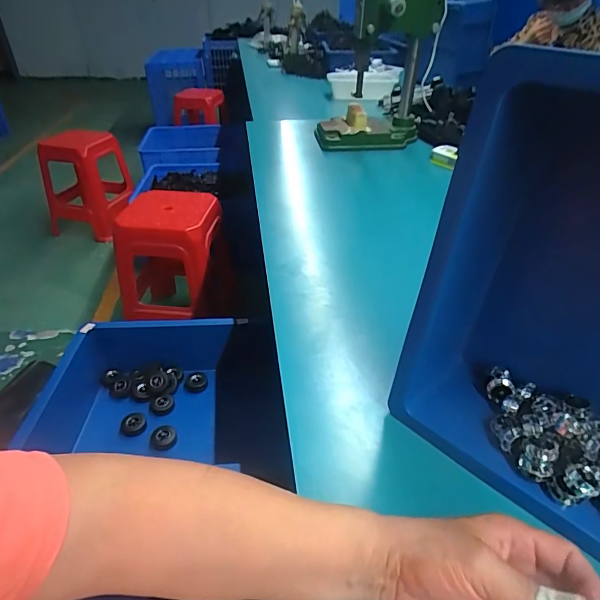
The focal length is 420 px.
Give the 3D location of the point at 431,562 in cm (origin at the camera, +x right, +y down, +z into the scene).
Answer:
(7.7, 15.4, 24.6)

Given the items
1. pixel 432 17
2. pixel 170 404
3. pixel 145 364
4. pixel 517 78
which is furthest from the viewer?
pixel 432 17

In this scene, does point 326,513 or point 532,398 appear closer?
point 326,513

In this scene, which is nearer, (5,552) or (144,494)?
(5,552)

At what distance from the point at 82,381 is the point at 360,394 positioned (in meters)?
0.639

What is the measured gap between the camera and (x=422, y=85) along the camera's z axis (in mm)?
1424

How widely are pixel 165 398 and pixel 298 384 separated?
390 mm

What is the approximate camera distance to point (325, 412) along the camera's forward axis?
1.359ft

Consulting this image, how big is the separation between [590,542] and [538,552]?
9.0 centimetres

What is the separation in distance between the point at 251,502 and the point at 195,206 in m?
1.421

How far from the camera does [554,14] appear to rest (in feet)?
6.594

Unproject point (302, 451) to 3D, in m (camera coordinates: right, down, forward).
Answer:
(0.002, 0.139, 0.385)

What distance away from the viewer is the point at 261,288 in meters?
2.071

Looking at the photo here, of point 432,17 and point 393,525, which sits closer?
point 393,525

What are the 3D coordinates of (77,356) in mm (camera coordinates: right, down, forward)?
(-433, 110, 817)

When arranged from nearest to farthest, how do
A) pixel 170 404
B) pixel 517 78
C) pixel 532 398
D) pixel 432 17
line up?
pixel 517 78, pixel 532 398, pixel 170 404, pixel 432 17

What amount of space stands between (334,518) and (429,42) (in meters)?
1.305

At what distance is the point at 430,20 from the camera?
1060 mm

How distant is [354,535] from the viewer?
0.269m

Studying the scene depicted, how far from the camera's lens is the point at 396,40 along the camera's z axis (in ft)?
7.111

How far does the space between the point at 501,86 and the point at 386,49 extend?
2.290 meters

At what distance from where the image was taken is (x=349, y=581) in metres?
0.267

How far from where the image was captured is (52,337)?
73.58 inches
